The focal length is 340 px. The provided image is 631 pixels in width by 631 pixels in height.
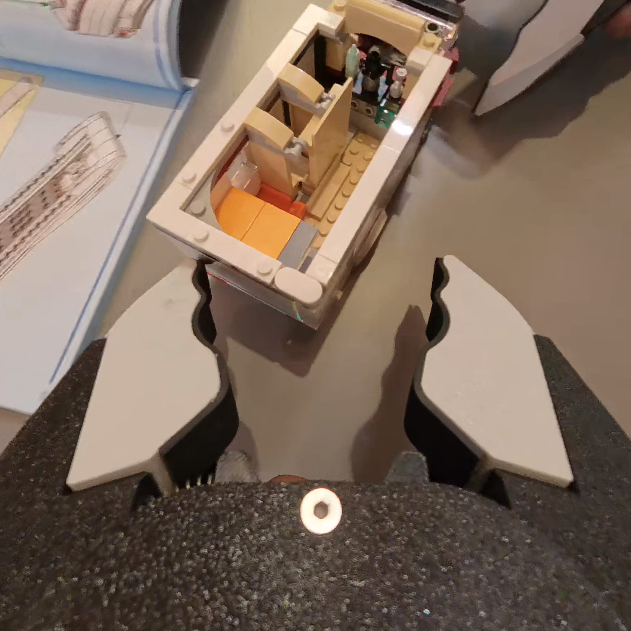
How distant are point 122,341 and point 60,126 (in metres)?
0.186

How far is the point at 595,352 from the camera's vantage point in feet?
0.546

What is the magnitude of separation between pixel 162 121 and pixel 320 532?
0.220 metres

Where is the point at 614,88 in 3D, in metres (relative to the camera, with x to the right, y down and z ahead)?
(0.190, -0.145, 0.195)

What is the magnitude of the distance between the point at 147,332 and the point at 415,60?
13.8cm

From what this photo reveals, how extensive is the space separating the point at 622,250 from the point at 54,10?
1.056 feet

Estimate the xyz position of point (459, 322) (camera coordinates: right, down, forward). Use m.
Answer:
(0.038, 0.001, 0.090)

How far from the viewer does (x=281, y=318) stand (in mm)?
172

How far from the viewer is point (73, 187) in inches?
7.21

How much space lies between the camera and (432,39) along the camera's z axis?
4.88 inches

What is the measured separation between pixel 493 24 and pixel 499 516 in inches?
11.44

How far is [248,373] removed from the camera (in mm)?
168

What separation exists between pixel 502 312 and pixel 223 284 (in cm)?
13.0

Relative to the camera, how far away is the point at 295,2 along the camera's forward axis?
213mm

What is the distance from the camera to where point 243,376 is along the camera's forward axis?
168 mm

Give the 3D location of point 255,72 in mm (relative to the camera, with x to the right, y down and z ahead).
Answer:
(-38, -157, 202)

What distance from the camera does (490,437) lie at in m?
0.066

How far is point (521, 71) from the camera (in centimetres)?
15.9
